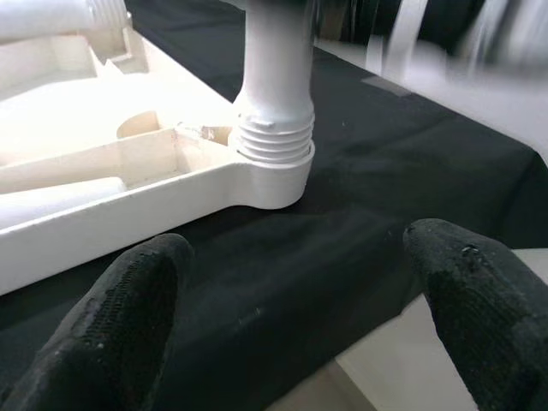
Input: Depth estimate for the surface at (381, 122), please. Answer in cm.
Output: The camera sees the surface at (381, 122) at a depth of 37.4 cm.
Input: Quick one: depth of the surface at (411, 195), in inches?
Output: The distance from the camera to the surface at (411, 195) is 11.1 in.
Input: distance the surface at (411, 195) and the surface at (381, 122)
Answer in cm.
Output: Straight-line distance, the surface at (411, 195) to the surface at (381, 122): 12.2 cm.
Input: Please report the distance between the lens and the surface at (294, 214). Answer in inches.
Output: The camera sees the surface at (294, 214) at a depth of 9.7 in.
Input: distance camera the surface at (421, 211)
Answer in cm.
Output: From the lens, the surface at (421, 211) is about 27.4 cm away.
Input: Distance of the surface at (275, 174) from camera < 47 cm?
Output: yes
